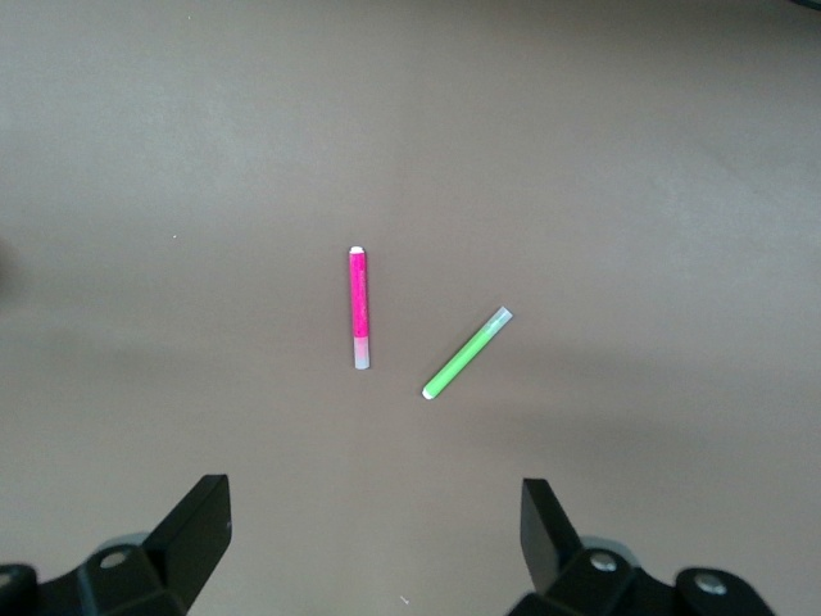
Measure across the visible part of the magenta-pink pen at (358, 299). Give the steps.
Physical span ≈ 13.4 cm
Edges: (357, 246), (361, 368)
Span in pixels = √((361 − 357)² + (368 − 246)²) = 122 px
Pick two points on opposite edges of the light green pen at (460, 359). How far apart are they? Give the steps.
Physical span ≈ 13.4 cm
Edges: (424, 397), (508, 310)
Span in pixels = √((508 − 424)² + (397 − 310)²) = 121 px
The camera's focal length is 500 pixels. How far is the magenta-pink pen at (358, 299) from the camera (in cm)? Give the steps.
Distance = focal length × physical span ÷ span in pixels = 500 × 13.4 ÷ 122 = 54.9 cm
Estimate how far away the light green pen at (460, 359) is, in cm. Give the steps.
Distance = focal length × physical span ÷ span in pixels = 500 × 13.4 ÷ 121 = 55.4 cm
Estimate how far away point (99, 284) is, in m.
0.54
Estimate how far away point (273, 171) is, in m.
0.52
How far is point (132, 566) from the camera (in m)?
0.10
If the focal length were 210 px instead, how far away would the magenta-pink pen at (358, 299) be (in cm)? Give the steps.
Distance = focal length × physical span ÷ span in pixels = 210 × 13.4 ÷ 122 = 23.1 cm
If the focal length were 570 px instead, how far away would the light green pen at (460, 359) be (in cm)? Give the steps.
Distance = focal length × physical span ÷ span in pixels = 570 × 13.4 ÷ 121 = 63.1 cm
